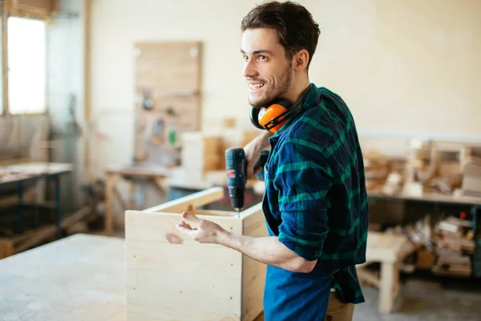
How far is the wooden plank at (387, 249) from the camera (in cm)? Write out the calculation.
Edge pixels: (366, 245), (407, 245)
True span ≈ 30.3 cm
Span in pixels = 407 − 366 = 41 px
Focal length ≈ 540 px
Distance from the camera = focal length × true span ÷ span in pixels = 540 × 30.3 ÷ 41 = 399.1 cm
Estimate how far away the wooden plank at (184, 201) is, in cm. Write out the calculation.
Edge pixels: (147, 212), (223, 188)
True span ≈ 28.9 cm
Span in pixels = √((223 − 147)² + (212 − 188)²) = 80 px
Distance from the camera = focal length × true span ÷ span in pixels = 540 × 28.9 ÷ 80 = 195.1 cm
